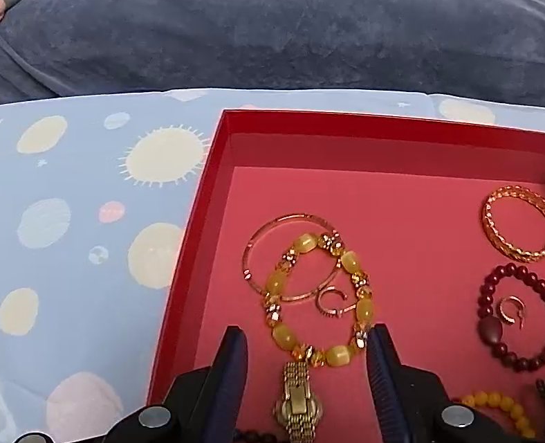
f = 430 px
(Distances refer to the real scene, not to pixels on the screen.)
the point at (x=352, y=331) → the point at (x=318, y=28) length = 0.604 m.
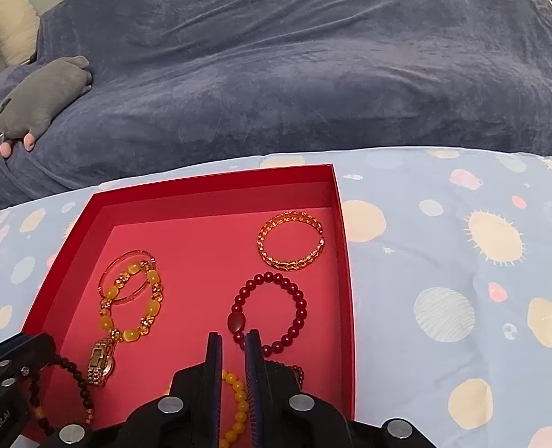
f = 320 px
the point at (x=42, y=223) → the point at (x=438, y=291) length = 0.492 m.
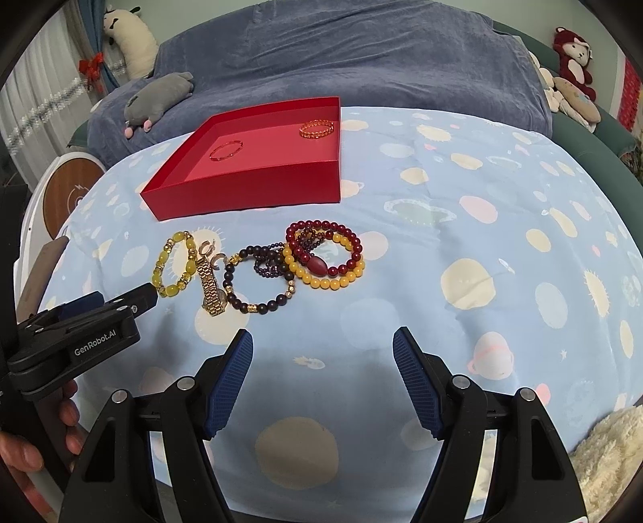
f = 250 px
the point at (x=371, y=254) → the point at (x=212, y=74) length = 1.482 m.
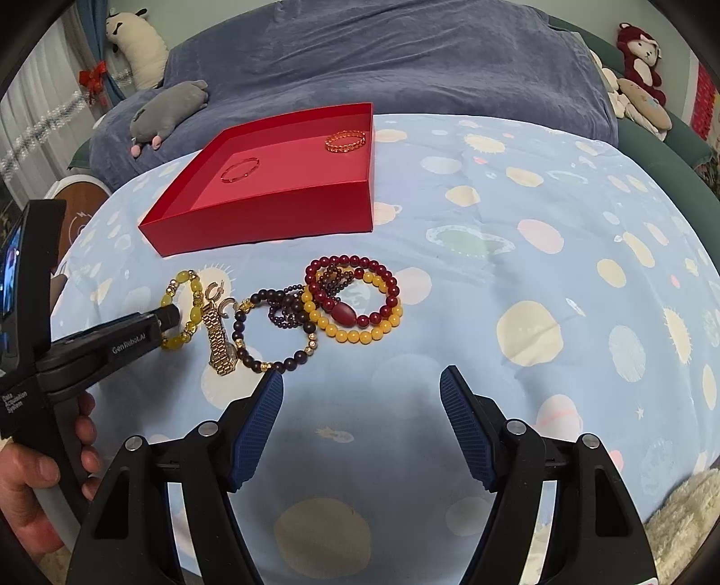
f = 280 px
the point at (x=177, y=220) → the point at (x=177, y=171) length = 0.324 m.
